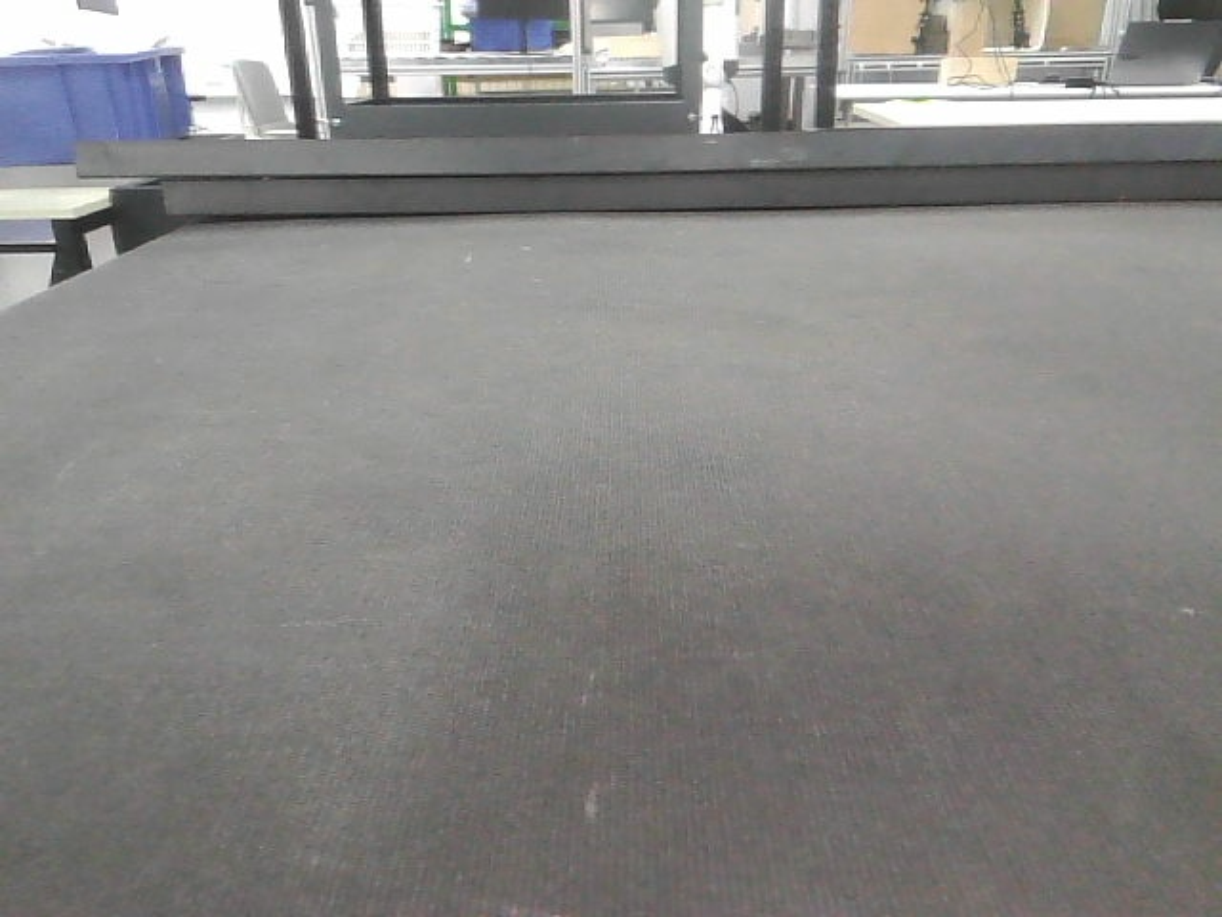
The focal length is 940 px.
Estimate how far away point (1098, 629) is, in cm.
31.8
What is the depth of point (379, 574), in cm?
36.1
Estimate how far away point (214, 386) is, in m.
0.565
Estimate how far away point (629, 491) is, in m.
0.421
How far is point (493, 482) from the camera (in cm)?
43.0
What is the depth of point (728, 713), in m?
0.284
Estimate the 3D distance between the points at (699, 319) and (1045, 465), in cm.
28.4
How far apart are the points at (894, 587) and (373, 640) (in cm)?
19.0
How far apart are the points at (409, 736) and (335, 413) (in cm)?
27.1
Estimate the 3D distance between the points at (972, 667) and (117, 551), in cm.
32.8
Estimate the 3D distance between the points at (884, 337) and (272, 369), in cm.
39.9
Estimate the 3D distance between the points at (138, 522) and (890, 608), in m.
0.312
